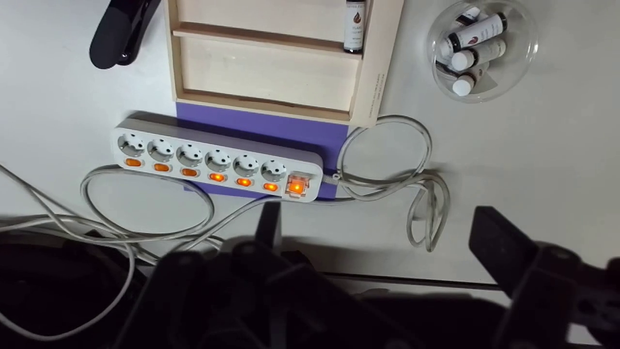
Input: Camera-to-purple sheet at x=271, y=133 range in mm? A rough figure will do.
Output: 549 mm
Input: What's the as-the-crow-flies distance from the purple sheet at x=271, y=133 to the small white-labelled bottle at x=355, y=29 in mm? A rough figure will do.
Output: 196 mm
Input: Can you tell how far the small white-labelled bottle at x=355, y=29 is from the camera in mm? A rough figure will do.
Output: 442 mm
